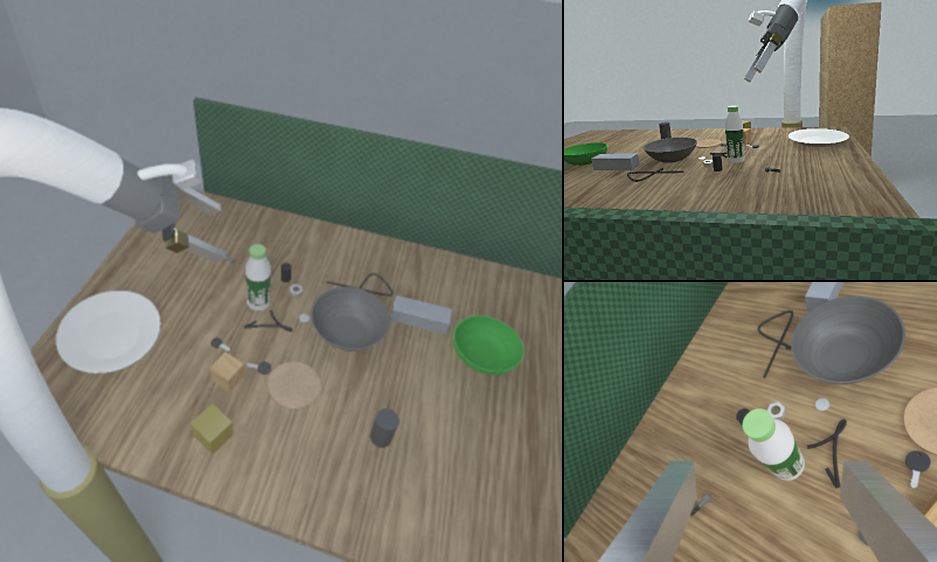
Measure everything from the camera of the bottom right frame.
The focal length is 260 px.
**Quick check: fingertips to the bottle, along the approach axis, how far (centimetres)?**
12 centimetres

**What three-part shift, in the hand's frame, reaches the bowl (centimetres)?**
15 centimetres right, 9 centimetres up and 32 centimetres forward

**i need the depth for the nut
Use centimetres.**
42 centimetres

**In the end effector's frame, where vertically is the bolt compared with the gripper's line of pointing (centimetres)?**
15 centimetres down

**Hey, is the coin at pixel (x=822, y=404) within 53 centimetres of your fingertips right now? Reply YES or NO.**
YES

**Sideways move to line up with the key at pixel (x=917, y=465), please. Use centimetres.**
20 centimetres right

